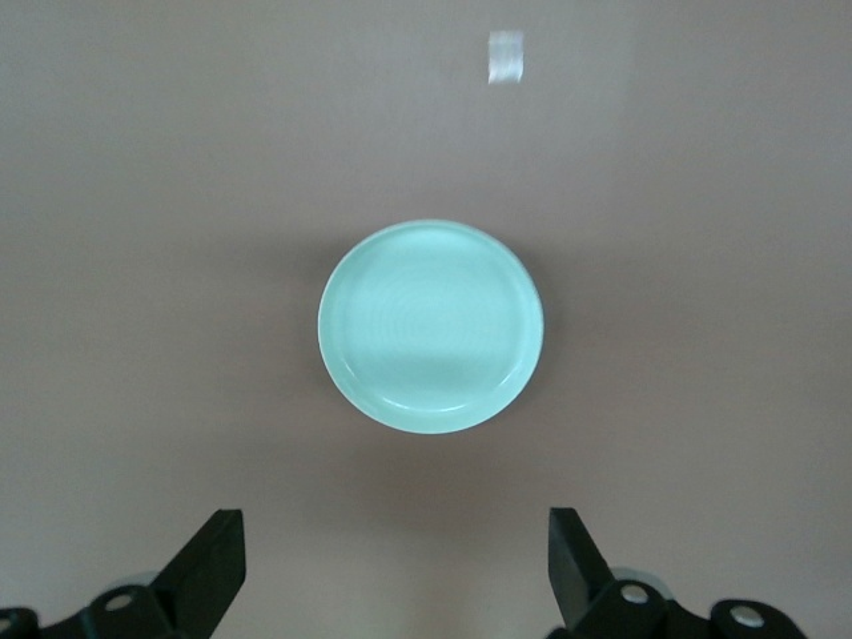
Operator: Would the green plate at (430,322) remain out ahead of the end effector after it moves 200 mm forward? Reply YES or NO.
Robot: YES
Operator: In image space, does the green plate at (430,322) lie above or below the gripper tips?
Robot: above
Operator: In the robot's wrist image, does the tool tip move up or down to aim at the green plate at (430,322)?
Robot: up
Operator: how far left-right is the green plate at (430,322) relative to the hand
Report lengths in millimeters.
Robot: 10 right
